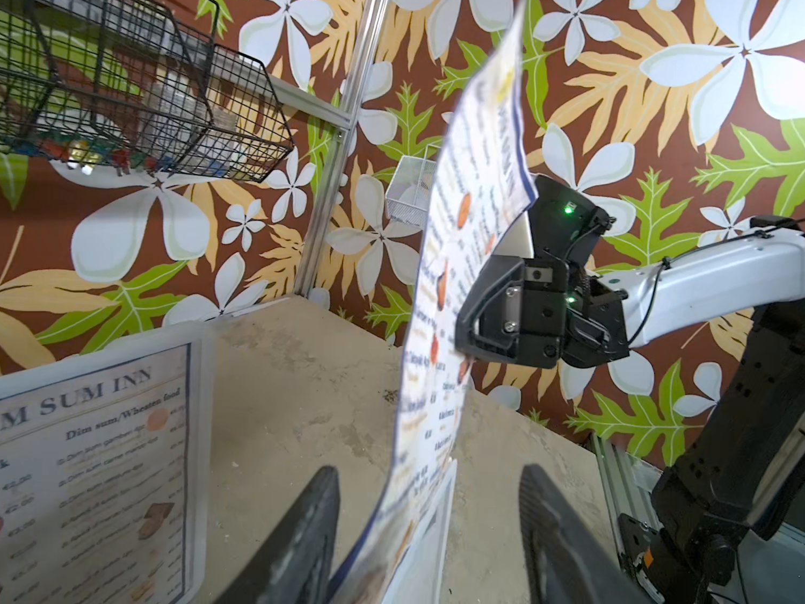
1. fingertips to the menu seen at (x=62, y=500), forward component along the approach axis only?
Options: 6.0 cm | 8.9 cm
6.0 cm
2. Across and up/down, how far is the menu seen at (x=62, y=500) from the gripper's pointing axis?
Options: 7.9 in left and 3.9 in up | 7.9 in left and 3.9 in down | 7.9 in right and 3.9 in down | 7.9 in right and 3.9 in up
7.9 in left and 3.9 in down
